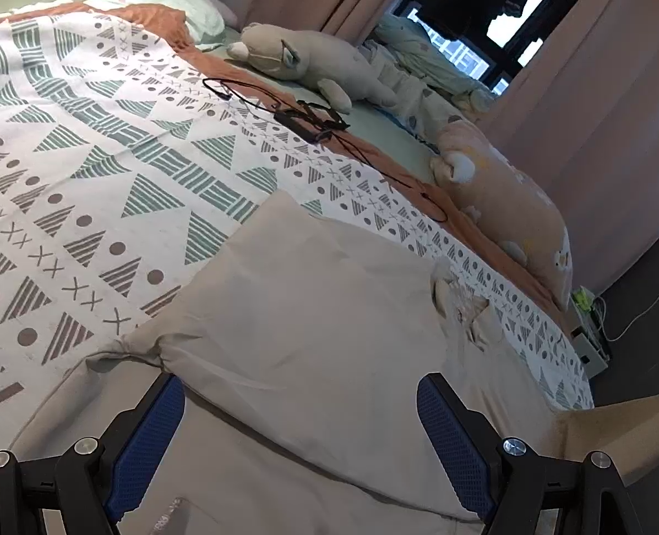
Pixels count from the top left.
(1) Which one is more distant from the lens: point x=271, y=352 or point x=27, y=312?
[A] point x=27, y=312
[B] point x=271, y=352
Solution: [B] point x=271, y=352
(2) Any idea how far point x=86, y=348 is from point x=185, y=444?
[A] 3.7 in
[B] 2.5 in
[C] 1.1 in
[D] 1.6 in
Solution: [A] 3.7 in
(3) How far back from the lens is point x=86, y=348?
[A] 7.1 in
[B] 11.6 in
[C] 4.4 in
Solution: [A] 7.1 in
(4) How far do you reckon point x=205, y=375 is from point x=27, y=312?
[A] 3.5 in
[B] 5.5 in
Solution: [B] 5.5 in
(5) Can you see whether point x=248, y=184 or point x=316, y=469 is farther from the camera?
[A] point x=248, y=184
[B] point x=316, y=469
Solution: [A] point x=248, y=184
(6) Does point x=205, y=375 lie farther from the camera than point x=185, y=444?
[A] No
[B] Yes
Solution: [B] Yes
(7) What is the direct line distance between point x=316, y=469 and point x=248, y=184?
[A] 9.8 in
[B] 7.0 in
[C] 13.7 in
Solution: [C] 13.7 in
